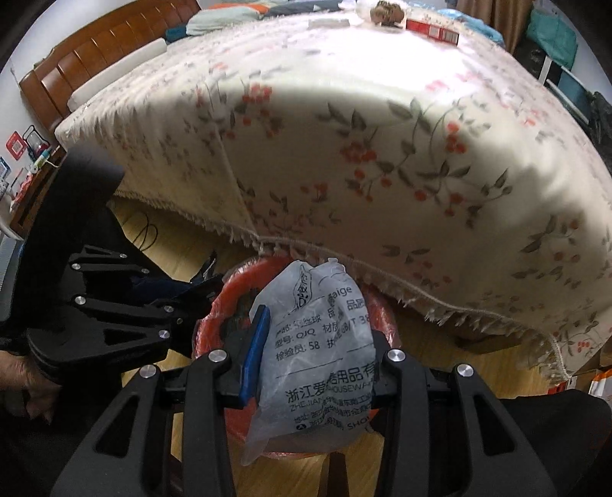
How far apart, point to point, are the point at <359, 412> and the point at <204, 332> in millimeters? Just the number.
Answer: 326
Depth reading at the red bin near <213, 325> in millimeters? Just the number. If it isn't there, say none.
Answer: 351
